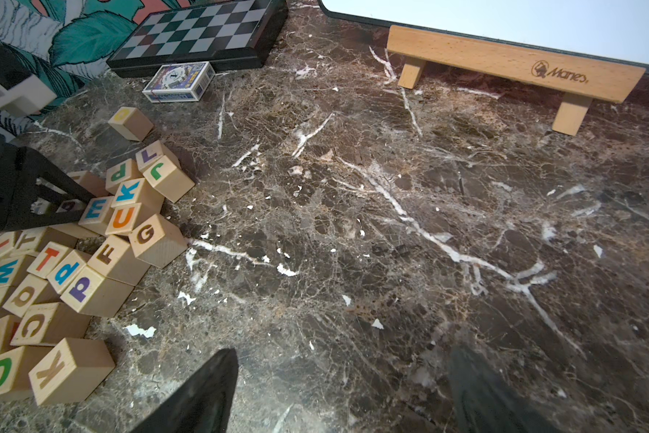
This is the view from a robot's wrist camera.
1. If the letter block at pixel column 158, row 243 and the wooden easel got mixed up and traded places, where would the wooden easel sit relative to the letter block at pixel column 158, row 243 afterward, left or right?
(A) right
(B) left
B
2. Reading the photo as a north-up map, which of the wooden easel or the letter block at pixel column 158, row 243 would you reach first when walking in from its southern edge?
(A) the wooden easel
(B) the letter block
B
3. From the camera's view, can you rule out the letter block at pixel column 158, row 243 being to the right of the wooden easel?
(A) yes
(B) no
A
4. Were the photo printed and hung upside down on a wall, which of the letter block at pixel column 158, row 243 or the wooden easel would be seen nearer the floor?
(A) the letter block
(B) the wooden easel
B
